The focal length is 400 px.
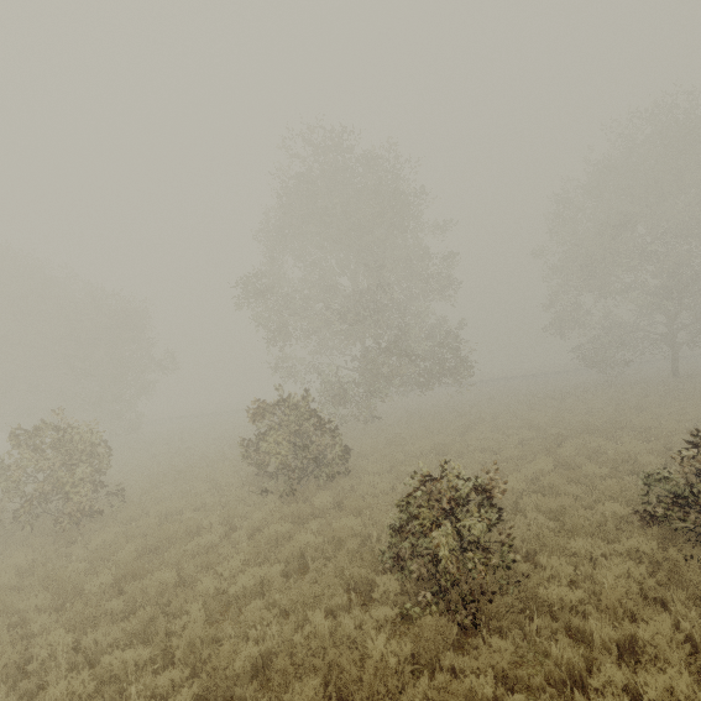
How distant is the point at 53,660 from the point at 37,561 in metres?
4.40

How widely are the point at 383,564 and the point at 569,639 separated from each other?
9.65 feet

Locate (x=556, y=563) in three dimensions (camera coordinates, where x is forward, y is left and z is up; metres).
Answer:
(6.56, -3.30, -3.42)

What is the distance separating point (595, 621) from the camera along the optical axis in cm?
554

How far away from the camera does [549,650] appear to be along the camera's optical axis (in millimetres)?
5207

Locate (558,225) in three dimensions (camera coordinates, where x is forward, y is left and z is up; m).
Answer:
(29.62, -15.14, 9.15)

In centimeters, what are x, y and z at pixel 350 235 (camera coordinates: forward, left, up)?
(2211, 4, 644)

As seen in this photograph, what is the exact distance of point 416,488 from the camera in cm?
672

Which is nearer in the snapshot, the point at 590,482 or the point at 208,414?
the point at 590,482

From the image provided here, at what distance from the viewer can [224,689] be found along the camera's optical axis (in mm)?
5114

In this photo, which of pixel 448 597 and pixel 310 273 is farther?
pixel 310 273

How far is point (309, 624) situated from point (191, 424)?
111ft

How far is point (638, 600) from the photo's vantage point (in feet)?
19.1

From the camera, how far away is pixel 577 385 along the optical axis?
3204 centimetres

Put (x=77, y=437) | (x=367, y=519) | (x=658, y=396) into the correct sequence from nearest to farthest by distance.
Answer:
1. (x=367, y=519)
2. (x=77, y=437)
3. (x=658, y=396)

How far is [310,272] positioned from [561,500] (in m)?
21.4

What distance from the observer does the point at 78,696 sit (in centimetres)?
513

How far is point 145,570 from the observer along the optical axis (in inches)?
316

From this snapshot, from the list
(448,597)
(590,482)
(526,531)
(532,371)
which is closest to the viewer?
(448,597)

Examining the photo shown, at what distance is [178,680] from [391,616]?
3239 millimetres

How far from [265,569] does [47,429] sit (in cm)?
904

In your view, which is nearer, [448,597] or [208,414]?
[448,597]

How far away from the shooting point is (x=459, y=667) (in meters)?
5.11
